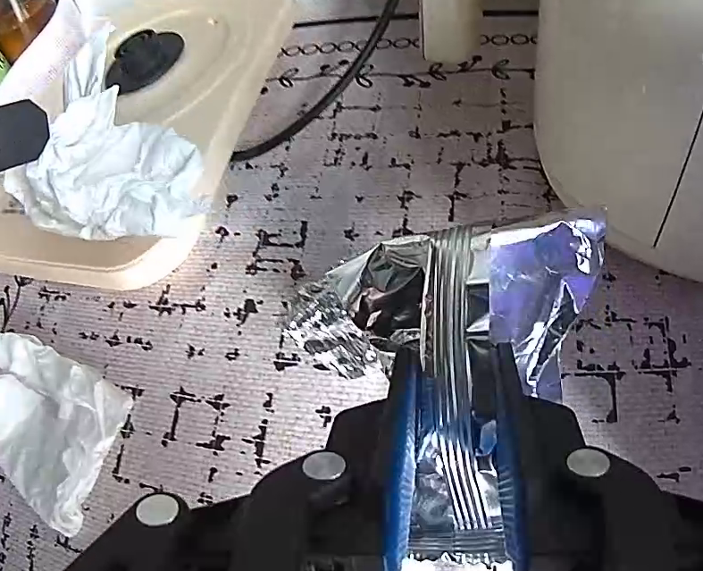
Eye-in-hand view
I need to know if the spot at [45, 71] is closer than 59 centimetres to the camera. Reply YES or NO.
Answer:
YES
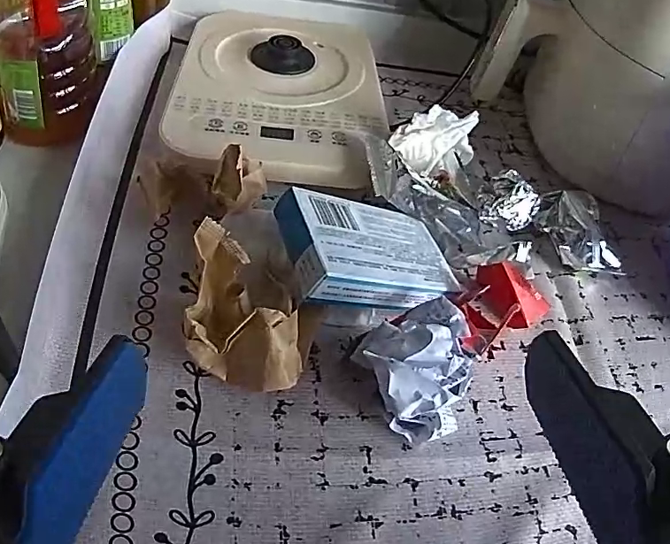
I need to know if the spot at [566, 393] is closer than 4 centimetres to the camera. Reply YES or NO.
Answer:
NO
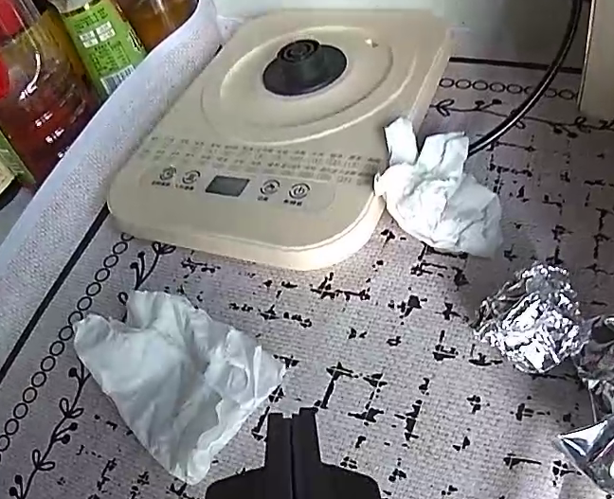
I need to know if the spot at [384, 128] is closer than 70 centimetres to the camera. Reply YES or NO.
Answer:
YES
